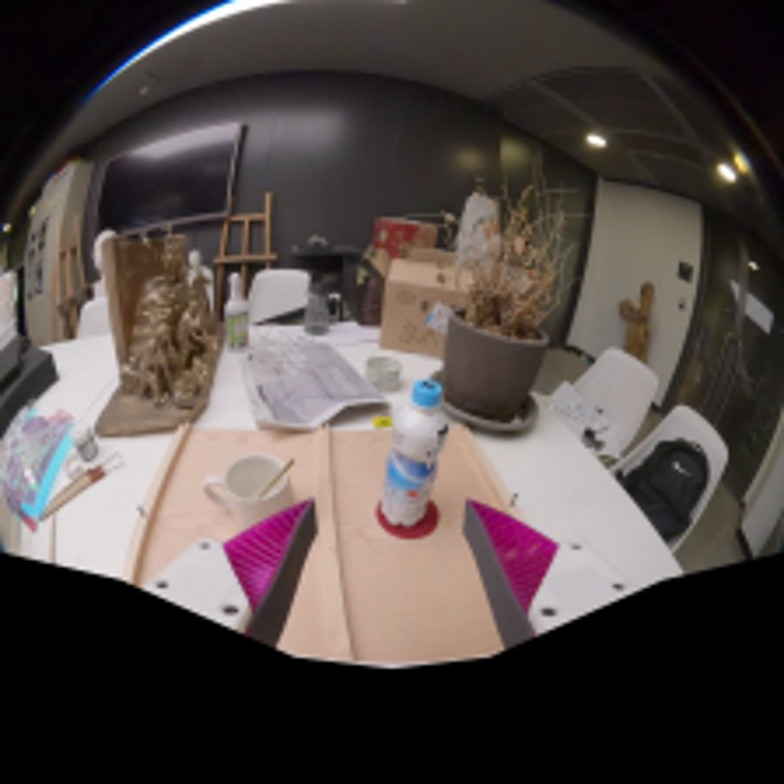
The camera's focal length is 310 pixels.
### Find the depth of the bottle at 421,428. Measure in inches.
12.6 in

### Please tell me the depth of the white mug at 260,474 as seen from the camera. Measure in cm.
37.6 cm

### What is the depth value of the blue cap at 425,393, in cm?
31.5 cm

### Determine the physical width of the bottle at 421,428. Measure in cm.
4.7 cm

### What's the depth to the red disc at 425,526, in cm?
39.7 cm

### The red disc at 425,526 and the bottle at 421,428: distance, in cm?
17.0 cm

